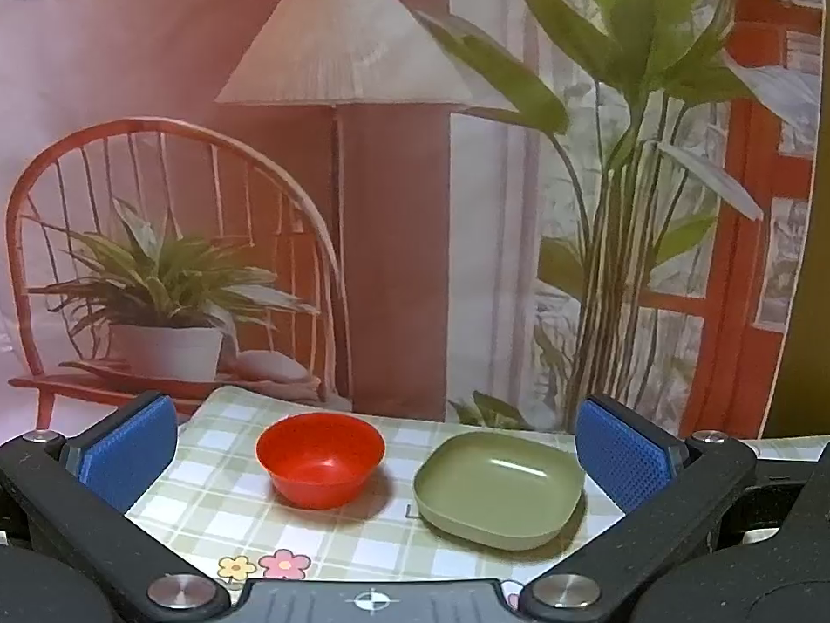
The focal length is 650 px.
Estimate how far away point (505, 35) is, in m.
0.563
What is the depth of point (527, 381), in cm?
70.5
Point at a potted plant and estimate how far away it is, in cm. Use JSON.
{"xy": [169, 294], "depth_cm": 71.2}
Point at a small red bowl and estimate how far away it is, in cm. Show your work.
Position in the image: (320, 460)
Endpoints: (259, 460), (380, 460)
Size in pixels = 380 - 259 = 121 px
Actual size ≈ 11.1 cm
Depth = focal length × actual size / size in pixels = 650 × 11.1 / 121 = 59.6 cm
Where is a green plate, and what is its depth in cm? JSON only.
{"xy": [489, 487], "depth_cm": 56.9}
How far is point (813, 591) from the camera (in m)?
0.049
